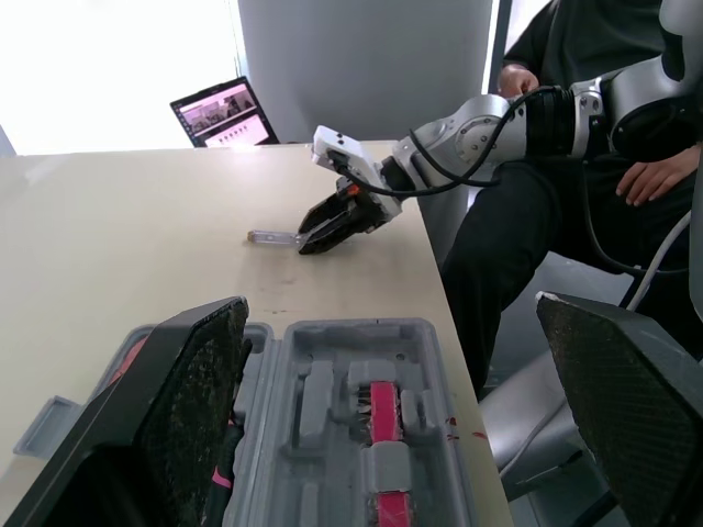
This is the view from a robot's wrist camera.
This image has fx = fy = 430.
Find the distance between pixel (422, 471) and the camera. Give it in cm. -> 24.7
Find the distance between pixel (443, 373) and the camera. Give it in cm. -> 30.0
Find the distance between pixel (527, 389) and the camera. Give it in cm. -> 43.4
